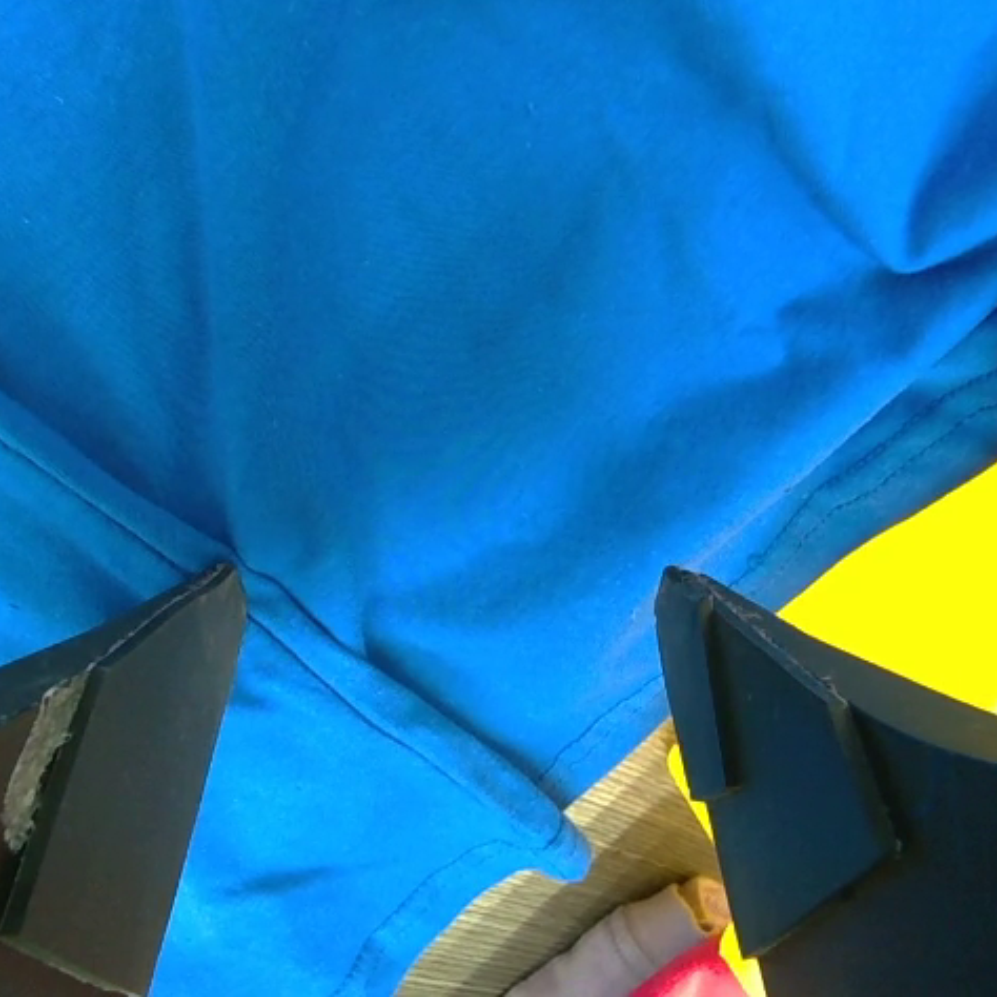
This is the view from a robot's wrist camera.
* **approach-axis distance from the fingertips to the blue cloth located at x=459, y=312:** 3.3 cm
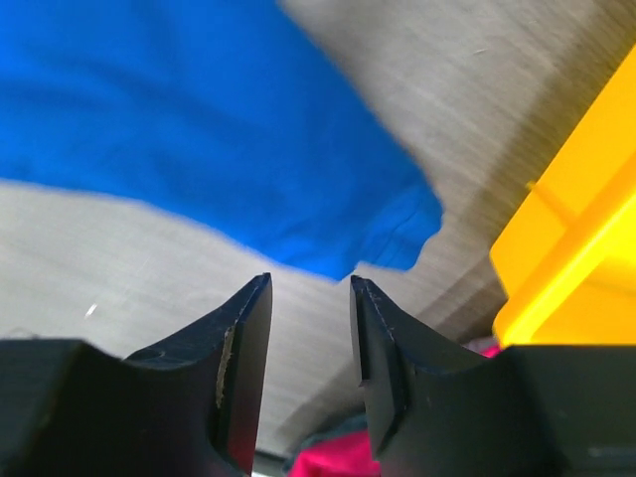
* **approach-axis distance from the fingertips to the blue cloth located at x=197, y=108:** 6.2 cm
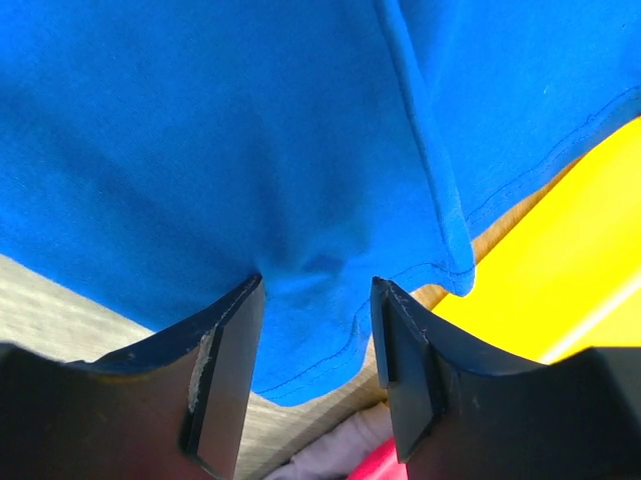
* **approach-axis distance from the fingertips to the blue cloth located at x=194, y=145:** 0.6 cm
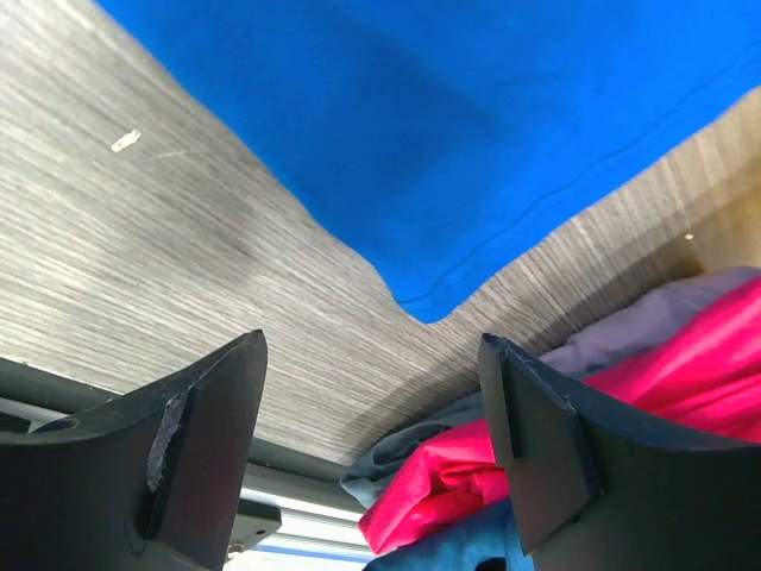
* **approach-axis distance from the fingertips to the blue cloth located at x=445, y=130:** 4.9 cm
